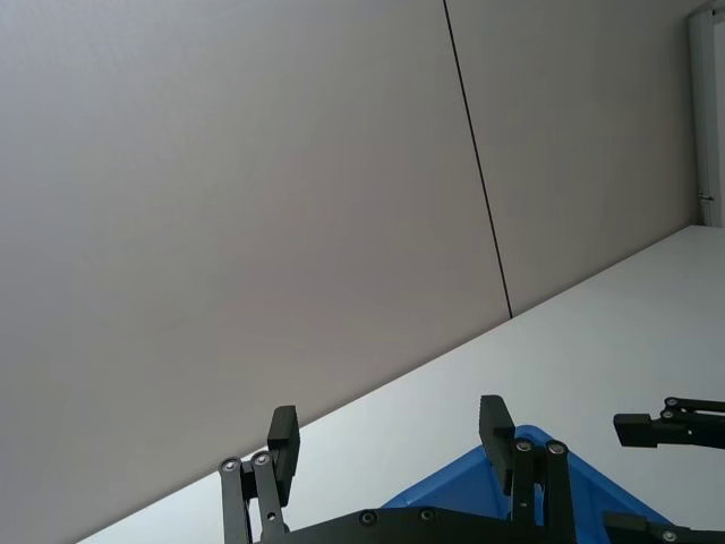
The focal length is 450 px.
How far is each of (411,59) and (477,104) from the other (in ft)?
0.372

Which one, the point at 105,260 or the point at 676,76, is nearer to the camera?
the point at 105,260

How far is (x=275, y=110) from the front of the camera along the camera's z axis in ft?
1.666

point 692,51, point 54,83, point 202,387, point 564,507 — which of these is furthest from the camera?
point 692,51

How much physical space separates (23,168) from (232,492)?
0.427 metres

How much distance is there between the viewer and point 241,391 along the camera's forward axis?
0.547 meters

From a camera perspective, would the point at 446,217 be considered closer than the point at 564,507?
No

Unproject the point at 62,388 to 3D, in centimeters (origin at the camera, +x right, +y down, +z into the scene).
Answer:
(-31.9, 13.0, 46.8)

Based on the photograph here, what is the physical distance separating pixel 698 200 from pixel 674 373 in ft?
1.593

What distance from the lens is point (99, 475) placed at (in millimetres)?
496

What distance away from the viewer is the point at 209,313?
0.516 m

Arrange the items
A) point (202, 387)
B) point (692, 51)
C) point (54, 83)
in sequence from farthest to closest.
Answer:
1. point (692, 51)
2. point (202, 387)
3. point (54, 83)

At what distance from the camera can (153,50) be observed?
45.0 centimetres

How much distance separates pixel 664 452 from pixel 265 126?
51.1 centimetres

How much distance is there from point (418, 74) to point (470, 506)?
19.13 inches

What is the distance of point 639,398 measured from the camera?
1.507 ft

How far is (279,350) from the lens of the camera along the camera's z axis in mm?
558

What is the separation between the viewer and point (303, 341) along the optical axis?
56.8cm

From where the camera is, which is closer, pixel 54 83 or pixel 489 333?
pixel 54 83

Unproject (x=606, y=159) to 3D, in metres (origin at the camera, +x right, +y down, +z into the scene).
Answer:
(0.388, -0.170, 0.710)

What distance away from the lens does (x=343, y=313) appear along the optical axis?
58.4 centimetres

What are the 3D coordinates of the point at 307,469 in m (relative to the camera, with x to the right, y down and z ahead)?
(-0.063, 0.227, 0.495)

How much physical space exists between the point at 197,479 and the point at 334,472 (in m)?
0.184
